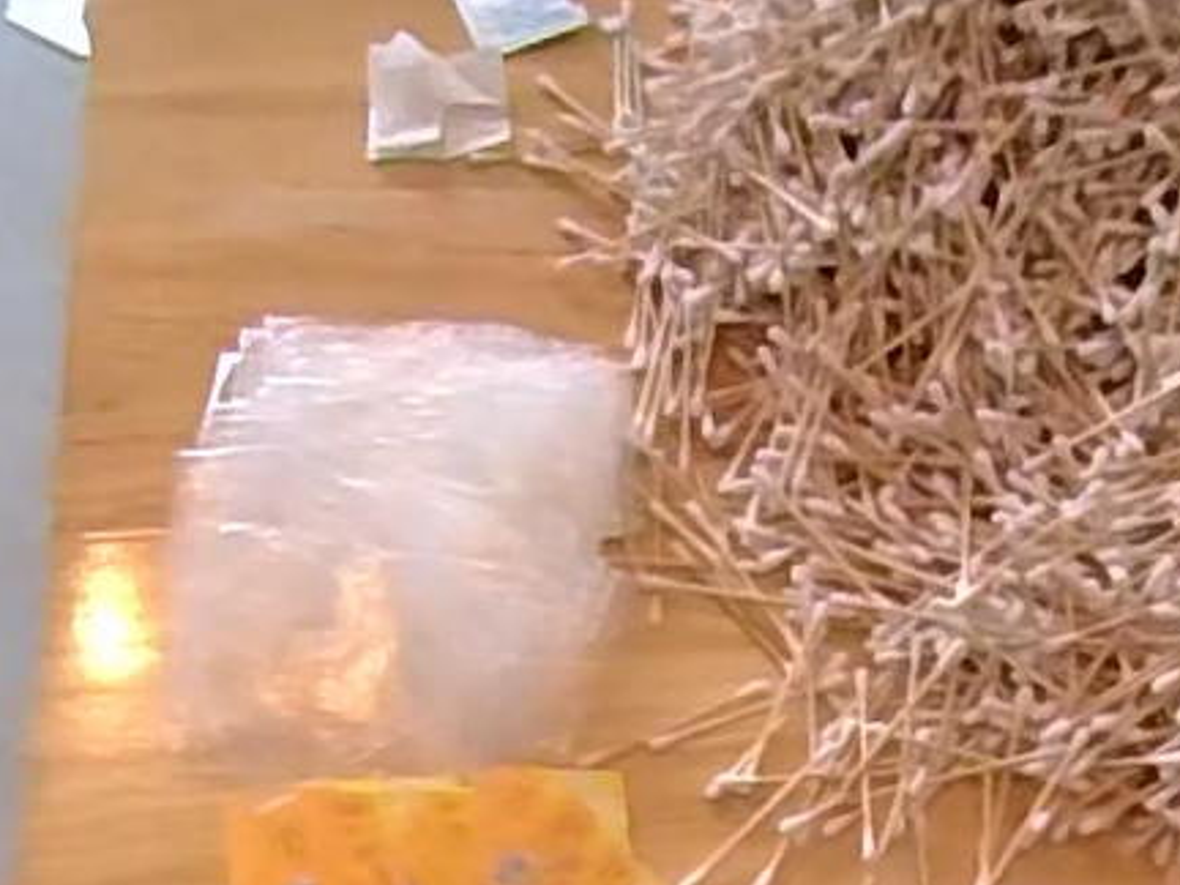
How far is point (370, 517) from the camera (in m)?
0.544
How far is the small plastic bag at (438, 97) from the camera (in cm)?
68.8
